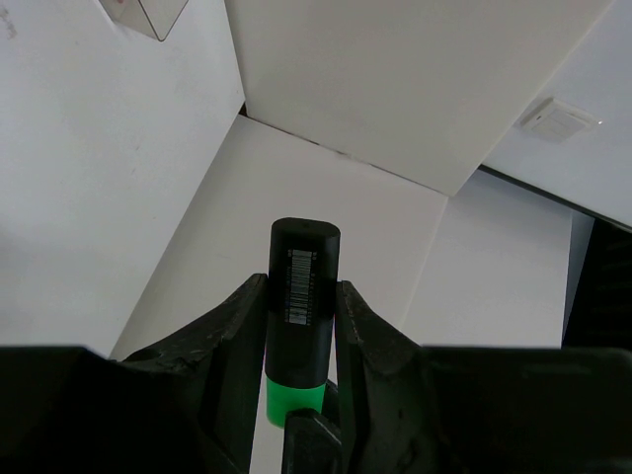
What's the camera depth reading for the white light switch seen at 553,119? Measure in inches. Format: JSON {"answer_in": 25.3}
